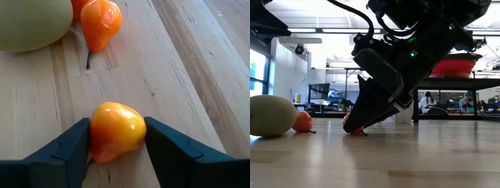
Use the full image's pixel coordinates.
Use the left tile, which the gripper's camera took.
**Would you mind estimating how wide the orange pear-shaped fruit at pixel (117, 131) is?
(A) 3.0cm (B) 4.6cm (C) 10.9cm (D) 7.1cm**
(A) 3.0cm

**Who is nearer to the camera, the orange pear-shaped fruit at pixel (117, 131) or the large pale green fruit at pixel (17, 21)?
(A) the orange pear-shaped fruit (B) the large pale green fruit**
(A) the orange pear-shaped fruit

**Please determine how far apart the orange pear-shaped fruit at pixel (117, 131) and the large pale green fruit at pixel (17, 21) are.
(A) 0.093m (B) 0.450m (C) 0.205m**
(A) 0.093m

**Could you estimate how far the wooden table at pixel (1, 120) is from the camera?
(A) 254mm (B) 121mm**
(B) 121mm

